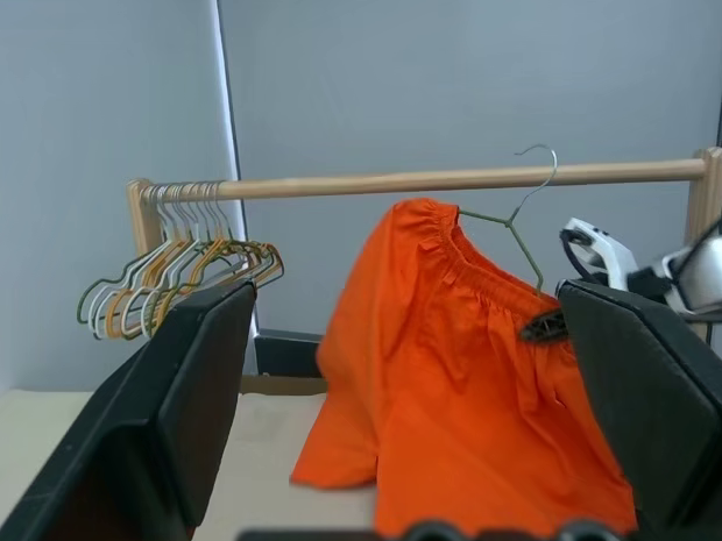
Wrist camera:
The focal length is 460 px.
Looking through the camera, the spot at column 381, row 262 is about 49 cm away.
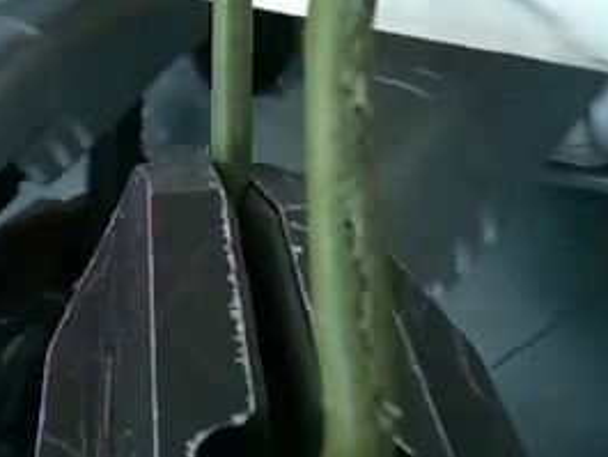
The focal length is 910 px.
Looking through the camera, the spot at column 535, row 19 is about 16 cm away.
